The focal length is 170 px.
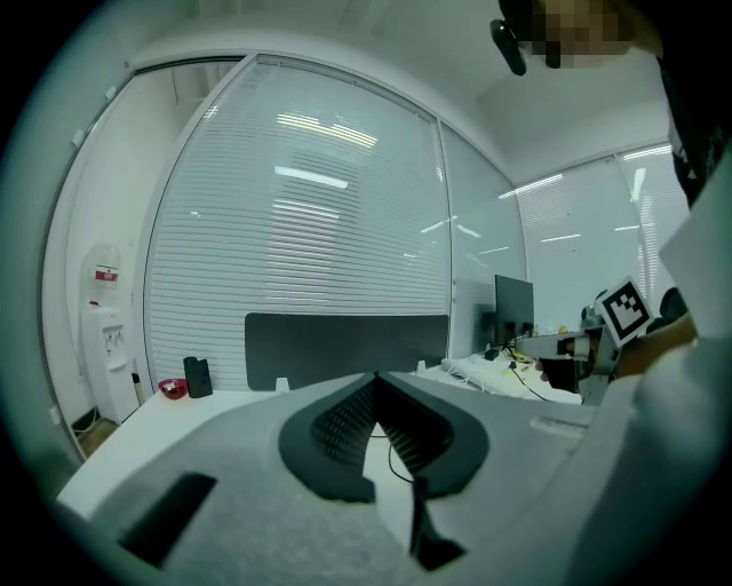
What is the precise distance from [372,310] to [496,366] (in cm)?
61.9

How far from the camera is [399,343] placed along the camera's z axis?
2.062ft

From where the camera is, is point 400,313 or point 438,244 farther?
point 438,244

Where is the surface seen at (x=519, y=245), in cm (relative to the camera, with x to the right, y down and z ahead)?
(143.8, -42.2, 130.3)

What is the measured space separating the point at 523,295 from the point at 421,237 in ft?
2.752

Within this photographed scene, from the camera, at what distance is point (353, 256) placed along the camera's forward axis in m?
0.593

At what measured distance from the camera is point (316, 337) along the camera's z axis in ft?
1.643

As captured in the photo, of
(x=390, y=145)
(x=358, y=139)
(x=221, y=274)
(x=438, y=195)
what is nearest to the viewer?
(x=221, y=274)

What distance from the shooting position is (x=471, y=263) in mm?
901

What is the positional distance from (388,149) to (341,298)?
72.3 centimetres

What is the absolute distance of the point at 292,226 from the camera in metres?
0.506

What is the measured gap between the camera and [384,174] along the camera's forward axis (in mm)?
662

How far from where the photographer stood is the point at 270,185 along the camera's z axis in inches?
18.64

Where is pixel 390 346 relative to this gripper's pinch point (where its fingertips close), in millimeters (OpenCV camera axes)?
(73, 154, 503)

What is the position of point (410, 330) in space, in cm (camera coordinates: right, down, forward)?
(16.1, 15.7, 65.0)

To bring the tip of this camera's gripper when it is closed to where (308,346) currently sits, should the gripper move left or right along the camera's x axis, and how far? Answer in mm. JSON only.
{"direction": "left", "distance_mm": 190}

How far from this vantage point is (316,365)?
499 millimetres

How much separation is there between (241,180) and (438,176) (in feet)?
3.045

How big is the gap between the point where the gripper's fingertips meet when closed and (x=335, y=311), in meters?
0.464

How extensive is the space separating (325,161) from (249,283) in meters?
0.509

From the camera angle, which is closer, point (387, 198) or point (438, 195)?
point (387, 198)

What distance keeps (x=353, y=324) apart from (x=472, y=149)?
162.7 centimetres

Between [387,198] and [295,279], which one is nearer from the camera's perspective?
[295,279]

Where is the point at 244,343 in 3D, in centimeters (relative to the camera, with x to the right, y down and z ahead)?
(-36.8, 16.0, 43.3)

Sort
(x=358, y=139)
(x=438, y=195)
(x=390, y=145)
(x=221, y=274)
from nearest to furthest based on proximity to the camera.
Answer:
(x=221, y=274)
(x=358, y=139)
(x=390, y=145)
(x=438, y=195)

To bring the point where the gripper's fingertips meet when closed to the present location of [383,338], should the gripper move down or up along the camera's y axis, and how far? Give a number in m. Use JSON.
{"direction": "down", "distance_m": 0.120}

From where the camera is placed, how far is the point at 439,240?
787 mm
